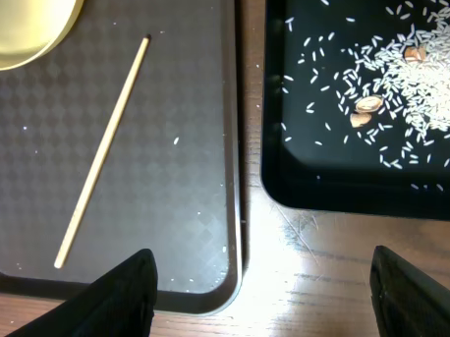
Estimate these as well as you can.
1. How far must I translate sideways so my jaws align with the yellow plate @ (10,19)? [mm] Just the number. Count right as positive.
-213
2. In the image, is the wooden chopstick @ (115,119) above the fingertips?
yes
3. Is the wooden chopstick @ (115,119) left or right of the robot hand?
left
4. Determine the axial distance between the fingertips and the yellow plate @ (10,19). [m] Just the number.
0.222
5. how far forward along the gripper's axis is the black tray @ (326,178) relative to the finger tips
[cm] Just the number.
15.7
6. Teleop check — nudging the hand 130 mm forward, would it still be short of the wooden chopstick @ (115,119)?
yes
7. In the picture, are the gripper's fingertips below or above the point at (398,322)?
above
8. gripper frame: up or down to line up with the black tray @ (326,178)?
down
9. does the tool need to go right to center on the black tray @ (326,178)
yes
